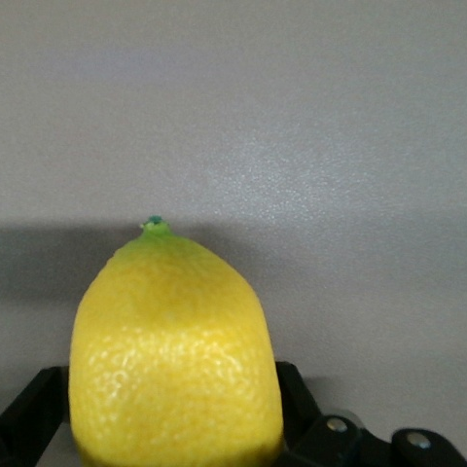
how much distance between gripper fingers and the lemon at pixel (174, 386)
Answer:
Approximately 0.081m.
